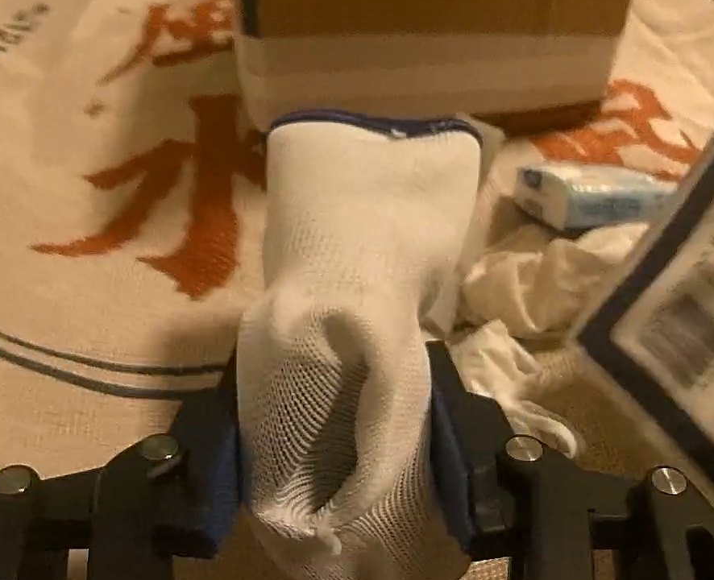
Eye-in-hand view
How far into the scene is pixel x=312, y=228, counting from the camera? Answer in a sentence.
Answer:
From the lens, pixel x=312, y=228 is about 105 mm away.
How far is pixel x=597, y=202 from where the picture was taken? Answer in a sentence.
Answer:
The range from the camera to pixel x=597, y=202 is 173 mm.
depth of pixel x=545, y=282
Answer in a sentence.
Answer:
The camera depth at pixel x=545, y=282 is 170 mm.
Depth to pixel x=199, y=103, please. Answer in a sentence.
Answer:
Pixel x=199, y=103 sits 286 mm from the camera.
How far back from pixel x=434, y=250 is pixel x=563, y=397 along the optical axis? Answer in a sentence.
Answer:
The difference in camera distance, pixel x=563, y=397 minus pixel x=434, y=250, is 47 mm.
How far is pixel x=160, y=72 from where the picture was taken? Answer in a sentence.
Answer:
The range from the camera to pixel x=160, y=72 is 311 mm.
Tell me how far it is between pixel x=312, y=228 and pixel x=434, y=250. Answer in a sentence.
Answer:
The actual distance between pixel x=312, y=228 and pixel x=434, y=250 is close to 29 mm.
